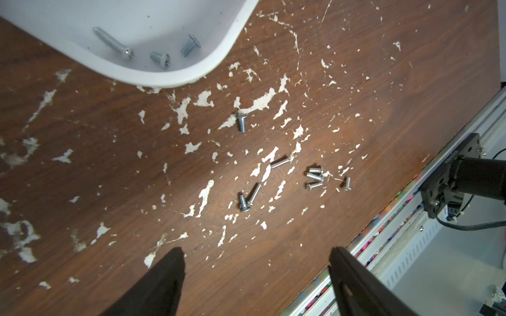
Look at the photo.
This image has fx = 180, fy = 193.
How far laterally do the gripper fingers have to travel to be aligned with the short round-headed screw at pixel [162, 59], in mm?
71 mm left

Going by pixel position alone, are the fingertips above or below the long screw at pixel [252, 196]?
Below

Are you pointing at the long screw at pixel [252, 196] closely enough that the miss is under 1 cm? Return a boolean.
False

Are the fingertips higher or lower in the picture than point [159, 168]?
Lower

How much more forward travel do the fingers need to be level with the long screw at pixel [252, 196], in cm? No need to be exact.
8 cm

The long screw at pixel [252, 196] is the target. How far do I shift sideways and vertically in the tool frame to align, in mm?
3 mm left / 28 mm down

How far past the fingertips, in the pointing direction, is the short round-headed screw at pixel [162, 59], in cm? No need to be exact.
9 cm

